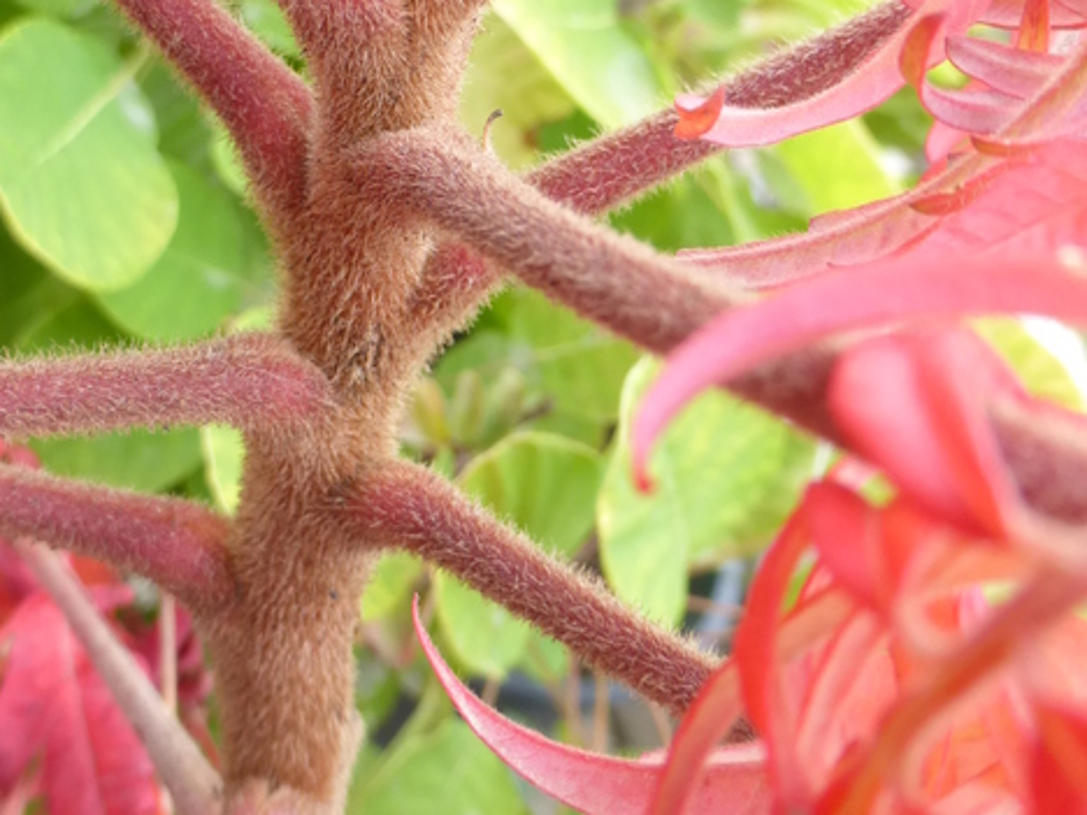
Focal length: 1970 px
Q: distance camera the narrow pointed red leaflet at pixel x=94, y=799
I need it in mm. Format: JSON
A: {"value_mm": 290}
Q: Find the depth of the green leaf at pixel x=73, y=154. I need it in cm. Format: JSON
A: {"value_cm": 33.0}
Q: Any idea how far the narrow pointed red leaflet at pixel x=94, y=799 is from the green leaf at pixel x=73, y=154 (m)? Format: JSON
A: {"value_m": 0.105}
